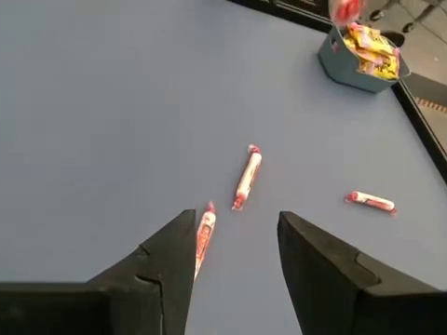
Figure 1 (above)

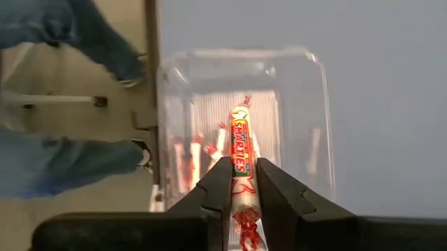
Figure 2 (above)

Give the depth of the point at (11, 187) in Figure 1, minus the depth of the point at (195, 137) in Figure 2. -6.8 cm
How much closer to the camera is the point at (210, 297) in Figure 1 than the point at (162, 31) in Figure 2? 5.2 cm
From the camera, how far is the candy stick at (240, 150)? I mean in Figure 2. 10.6 cm
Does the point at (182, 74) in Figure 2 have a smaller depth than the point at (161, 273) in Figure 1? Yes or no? no
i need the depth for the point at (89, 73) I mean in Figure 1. 32.1 cm
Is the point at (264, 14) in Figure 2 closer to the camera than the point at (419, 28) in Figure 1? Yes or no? yes
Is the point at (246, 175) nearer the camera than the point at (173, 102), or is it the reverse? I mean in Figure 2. the point at (246, 175)
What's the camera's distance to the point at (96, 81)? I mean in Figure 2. 86.2 cm
